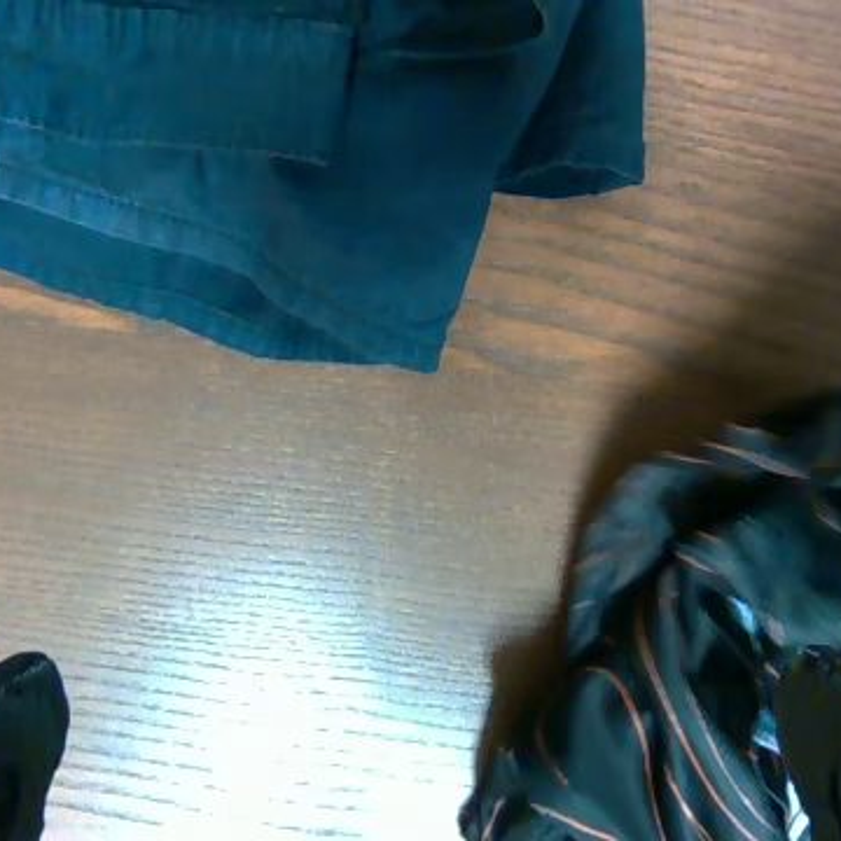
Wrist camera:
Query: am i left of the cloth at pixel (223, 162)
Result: No.
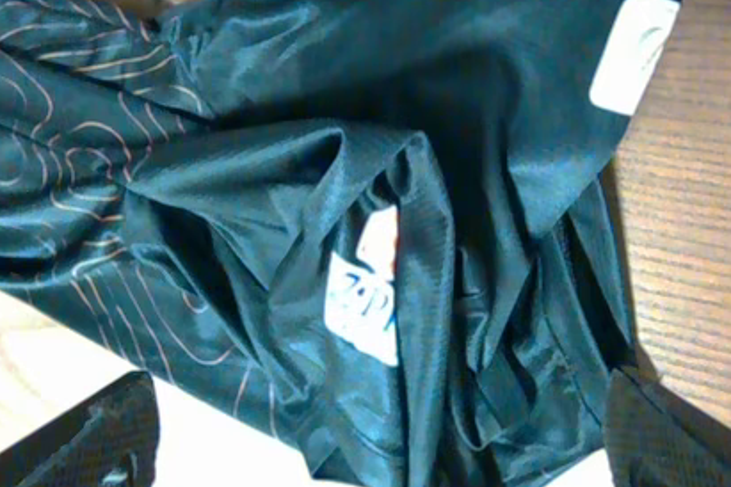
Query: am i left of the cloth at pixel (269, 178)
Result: No.
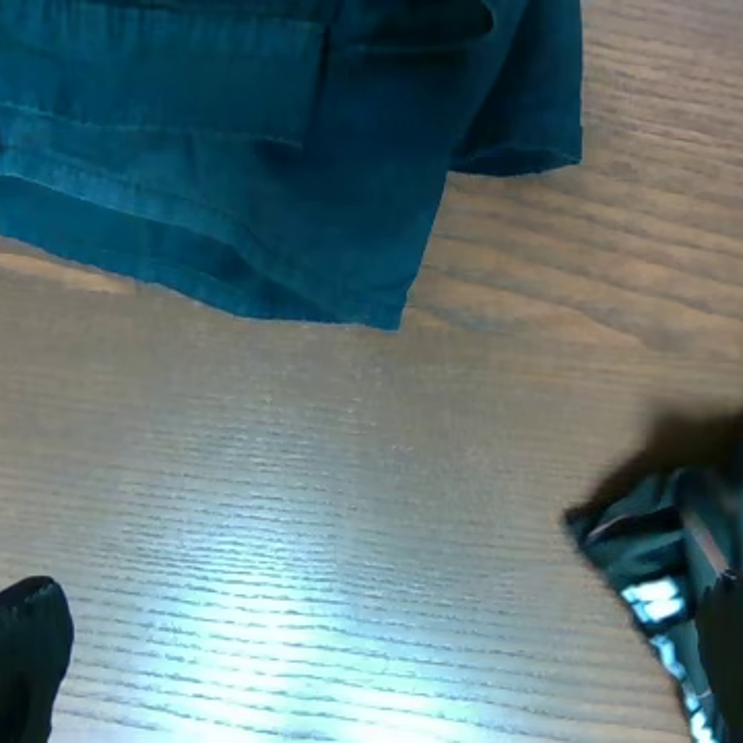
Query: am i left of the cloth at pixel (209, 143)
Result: No.
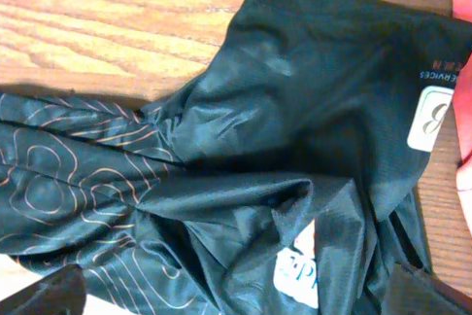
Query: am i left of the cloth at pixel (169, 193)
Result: No.
